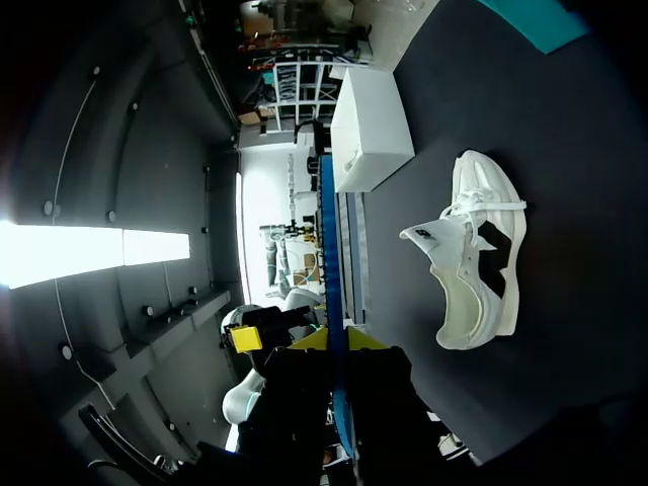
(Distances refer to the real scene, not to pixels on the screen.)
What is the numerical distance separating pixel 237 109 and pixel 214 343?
5.214 meters

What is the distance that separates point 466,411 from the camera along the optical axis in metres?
0.291

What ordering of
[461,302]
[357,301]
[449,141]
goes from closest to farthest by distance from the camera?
[461,302], [449,141], [357,301]

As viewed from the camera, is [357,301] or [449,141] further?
[357,301]

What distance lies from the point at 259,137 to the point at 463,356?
211.91 inches

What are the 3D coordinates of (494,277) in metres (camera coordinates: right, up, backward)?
(0.195, -0.036, -0.214)

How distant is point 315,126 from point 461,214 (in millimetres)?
3757

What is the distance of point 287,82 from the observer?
2.649m

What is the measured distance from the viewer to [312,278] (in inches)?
174.86

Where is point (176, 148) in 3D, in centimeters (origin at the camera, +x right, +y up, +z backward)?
(-300.5, 186.7, -274.8)

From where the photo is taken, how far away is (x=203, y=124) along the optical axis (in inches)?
124.43

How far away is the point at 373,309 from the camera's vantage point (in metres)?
0.946

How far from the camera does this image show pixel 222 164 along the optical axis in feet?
13.875

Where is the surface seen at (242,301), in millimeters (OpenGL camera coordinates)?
(-2286, -1232, -4569)

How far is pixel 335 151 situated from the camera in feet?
2.609

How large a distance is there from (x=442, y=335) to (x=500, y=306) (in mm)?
90

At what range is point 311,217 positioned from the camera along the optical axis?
3988 millimetres

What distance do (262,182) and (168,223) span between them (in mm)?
2322

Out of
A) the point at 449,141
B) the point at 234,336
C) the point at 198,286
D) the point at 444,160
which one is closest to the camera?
the point at 234,336

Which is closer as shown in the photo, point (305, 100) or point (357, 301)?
point (357, 301)

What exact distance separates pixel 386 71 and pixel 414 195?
0.402m

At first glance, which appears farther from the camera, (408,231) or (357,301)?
(357,301)

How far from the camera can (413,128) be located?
44.9cm
